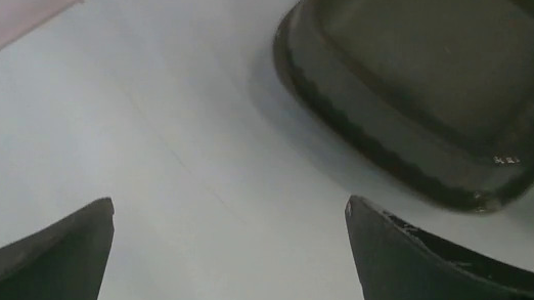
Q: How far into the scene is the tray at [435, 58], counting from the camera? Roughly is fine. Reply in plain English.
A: I'd estimate 0.43m.
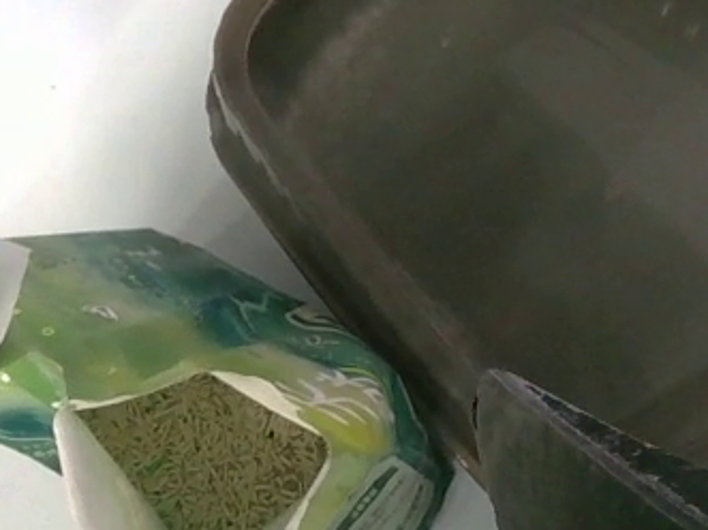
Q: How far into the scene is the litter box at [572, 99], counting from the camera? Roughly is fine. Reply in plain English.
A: I'd estimate 0.42m.
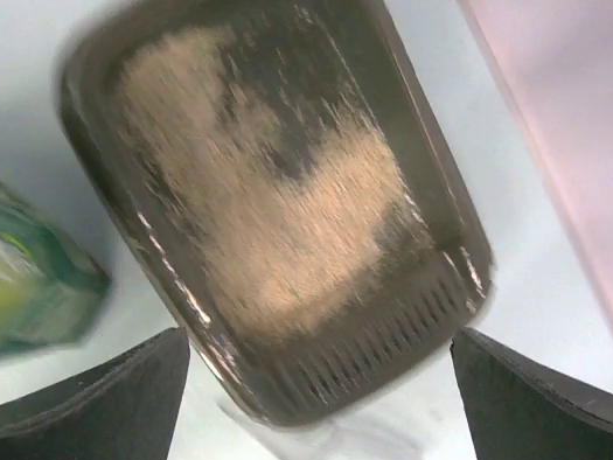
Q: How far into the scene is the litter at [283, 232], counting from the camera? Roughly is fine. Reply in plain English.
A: I'd estimate 0.42m.
